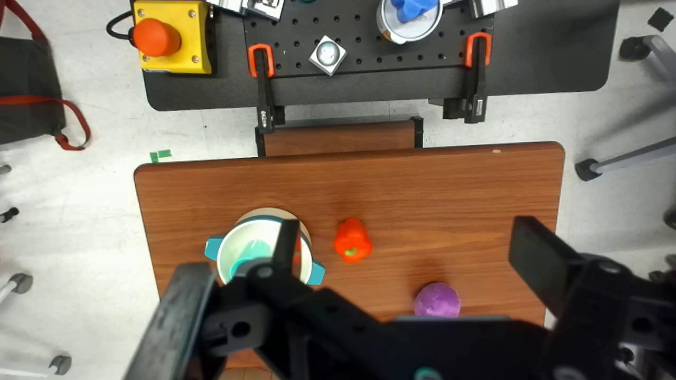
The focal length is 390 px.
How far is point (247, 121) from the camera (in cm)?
131.6
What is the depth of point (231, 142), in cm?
134.1
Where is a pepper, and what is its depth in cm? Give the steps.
Pixel: (353, 247)
Endpoints: (341, 223), (360, 259)
Apparent size = √((360 − 341)² + (259 − 223)²) = 41 px
Physical size ≈ 5.7 cm
Depth = focal length × physical size ÷ apparent size = 390 × 5.7 ÷ 41 = 54.2 cm
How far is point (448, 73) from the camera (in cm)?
50.3
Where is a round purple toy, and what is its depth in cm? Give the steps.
Pixel: (437, 300)
Endpoints: (416, 298), (460, 301)
Apparent size = √((460 − 416)² + (301 − 298)²) = 44 px
Physical size ≈ 6.3 cm
Depth = focal length × physical size ÷ apparent size = 390 × 6.3 ÷ 44 = 55.8 cm
